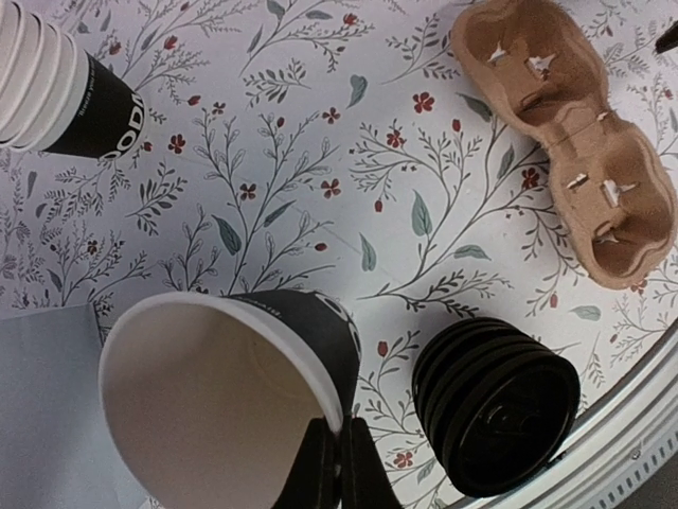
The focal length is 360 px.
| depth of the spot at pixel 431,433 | 0.169 m. |
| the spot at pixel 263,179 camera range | 0.260 m. |
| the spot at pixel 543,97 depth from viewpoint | 0.229 m. |
